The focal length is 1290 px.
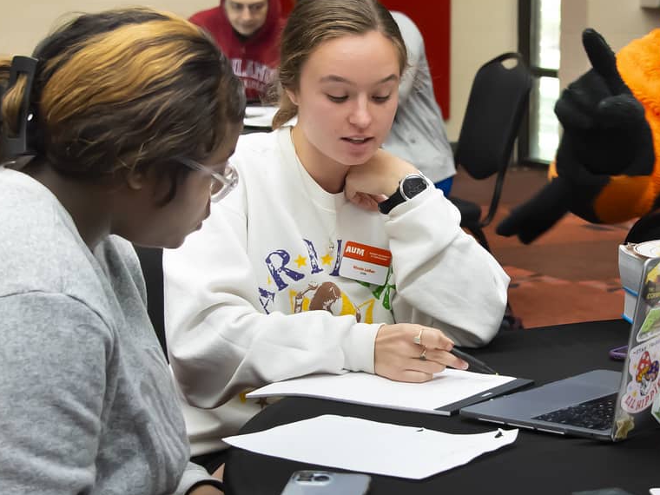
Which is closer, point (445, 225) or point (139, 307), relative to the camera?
point (139, 307)

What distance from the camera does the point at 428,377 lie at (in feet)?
5.61

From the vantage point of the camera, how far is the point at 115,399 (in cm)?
129

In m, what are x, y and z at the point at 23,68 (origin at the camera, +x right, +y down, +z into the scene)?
(-0.30, -0.18, 1.28)

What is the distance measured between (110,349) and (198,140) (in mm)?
233

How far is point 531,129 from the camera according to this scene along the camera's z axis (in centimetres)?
755

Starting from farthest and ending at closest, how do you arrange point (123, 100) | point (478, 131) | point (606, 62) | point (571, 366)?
point (478, 131) → point (606, 62) → point (571, 366) → point (123, 100)

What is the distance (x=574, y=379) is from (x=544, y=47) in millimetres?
6026

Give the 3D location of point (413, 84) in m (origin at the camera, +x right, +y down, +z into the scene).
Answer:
(0.27, -0.53, 4.20)

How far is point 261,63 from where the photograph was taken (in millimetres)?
4908

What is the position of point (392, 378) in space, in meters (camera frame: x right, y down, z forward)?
(0.08, 0.17, 1.72)

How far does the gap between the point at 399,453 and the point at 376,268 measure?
63 centimetres

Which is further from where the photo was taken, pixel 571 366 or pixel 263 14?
pixel 263 14

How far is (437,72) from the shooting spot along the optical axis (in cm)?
745

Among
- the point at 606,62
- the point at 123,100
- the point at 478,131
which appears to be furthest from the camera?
the point at 478,131

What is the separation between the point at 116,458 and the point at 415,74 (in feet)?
9.77

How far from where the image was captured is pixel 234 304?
5.93 ft

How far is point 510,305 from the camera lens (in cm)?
454

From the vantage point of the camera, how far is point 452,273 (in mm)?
1951

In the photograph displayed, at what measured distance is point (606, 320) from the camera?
2045 millimetres

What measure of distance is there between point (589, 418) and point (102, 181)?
24.6 inches

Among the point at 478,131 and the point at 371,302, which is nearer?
the point at 371,302

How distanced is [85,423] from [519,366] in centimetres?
78
